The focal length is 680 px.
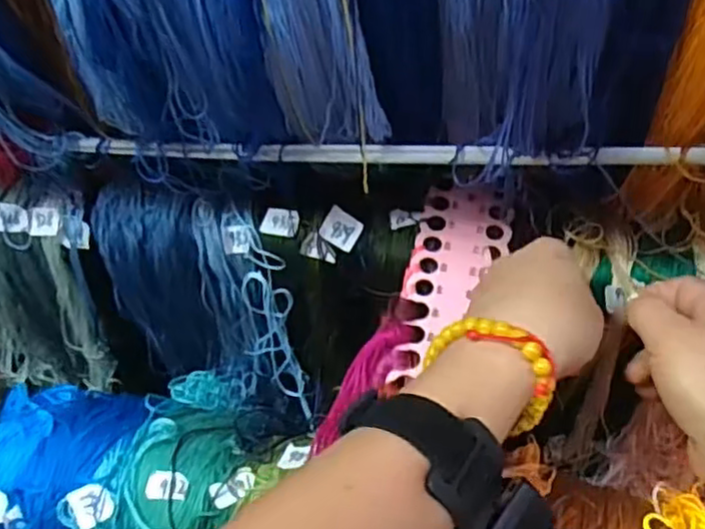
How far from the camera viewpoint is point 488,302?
33.2 cm

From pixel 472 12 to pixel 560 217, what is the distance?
0.159m

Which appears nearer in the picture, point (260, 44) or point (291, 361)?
point (260, 44)

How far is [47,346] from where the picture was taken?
58.2cm

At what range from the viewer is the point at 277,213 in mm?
456

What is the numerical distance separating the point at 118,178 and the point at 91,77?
4.33 inches

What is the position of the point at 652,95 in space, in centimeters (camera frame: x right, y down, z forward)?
(14.0, -7.7, 30.6)

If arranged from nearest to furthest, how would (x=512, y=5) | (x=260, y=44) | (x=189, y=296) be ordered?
(x=512, y=5), (x=260, y=44), (x=189, y=296)

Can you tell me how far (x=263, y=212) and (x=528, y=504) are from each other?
257 mm

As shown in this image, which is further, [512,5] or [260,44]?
[260,44]

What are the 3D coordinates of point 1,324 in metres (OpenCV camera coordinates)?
(-0.272, 0.049, 0.575)

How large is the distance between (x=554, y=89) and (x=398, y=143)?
3.94 inches

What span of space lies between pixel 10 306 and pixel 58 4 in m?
0.285

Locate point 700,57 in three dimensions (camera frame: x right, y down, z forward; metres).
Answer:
(0.149, -0.087, 0.280)

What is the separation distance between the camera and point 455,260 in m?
0.412

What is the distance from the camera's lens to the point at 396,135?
1.225 ft

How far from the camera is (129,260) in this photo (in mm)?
488

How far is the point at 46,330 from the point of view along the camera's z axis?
569 millimetres

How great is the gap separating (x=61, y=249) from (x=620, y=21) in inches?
15.27

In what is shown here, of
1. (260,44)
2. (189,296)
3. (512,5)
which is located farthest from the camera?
(189,296)

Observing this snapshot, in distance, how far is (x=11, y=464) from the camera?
0.407 metres

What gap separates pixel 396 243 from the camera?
0.432 m
